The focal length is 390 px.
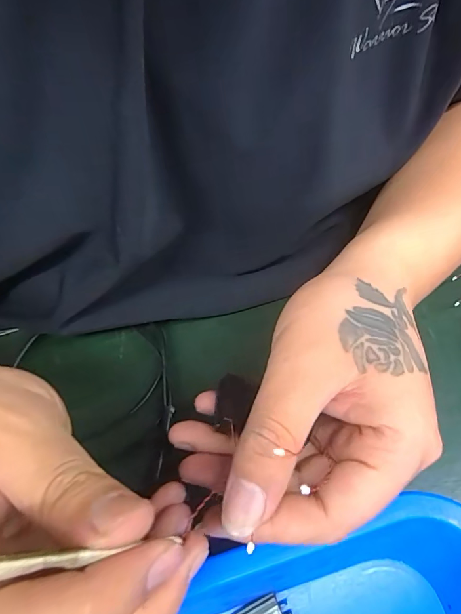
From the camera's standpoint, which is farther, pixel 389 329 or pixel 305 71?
pixel 305 71

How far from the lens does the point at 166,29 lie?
0.169 metres

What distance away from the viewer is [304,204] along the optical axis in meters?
0.241

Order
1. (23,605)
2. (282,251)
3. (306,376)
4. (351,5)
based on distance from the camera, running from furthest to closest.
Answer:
(282,251)
(351,5)
(306,376)
(23,605)

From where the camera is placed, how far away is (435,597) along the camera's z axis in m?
0.173

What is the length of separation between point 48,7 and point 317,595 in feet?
0.904

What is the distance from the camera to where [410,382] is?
144mm

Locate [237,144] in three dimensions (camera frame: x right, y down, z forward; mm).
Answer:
(5, -80, 200)

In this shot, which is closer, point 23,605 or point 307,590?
point 23,605

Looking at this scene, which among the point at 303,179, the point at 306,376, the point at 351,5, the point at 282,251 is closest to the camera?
the point at 306,376

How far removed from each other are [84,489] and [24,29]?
166 millimetres

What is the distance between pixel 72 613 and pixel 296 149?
203mm

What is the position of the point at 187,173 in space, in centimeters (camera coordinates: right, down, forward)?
(-2.1, -7.0, 21.7)

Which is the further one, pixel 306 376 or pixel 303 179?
pixel 303 179

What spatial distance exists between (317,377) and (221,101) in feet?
0.432

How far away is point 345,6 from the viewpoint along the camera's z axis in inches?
6.60

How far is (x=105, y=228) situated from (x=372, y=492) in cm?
18.2

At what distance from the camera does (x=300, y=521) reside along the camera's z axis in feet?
0.447

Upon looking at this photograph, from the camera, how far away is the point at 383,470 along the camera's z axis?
133 millimetres

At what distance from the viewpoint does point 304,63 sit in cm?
17.5

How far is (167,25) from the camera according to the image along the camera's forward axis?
0.168m

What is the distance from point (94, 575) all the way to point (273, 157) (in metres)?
0.191

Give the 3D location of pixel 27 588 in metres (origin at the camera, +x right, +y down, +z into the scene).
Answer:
(-0.049, 0.071, 0.102)
